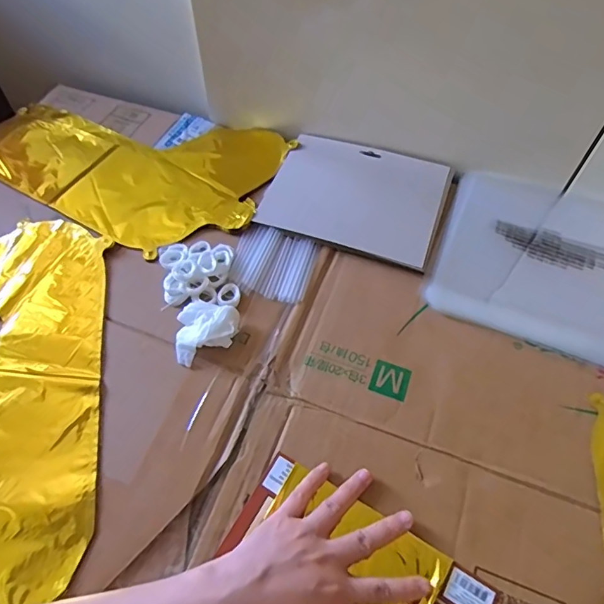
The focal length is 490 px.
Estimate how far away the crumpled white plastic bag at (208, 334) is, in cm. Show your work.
Edge pixels: (191, 301), (191, 365)
True size ~ 6.1 cm
Apparent size = 365 - 301 = 64 px
Distance from the camera = focal length * true size / apparent size = 490 * 6.1 / 64 = 46.7 cm
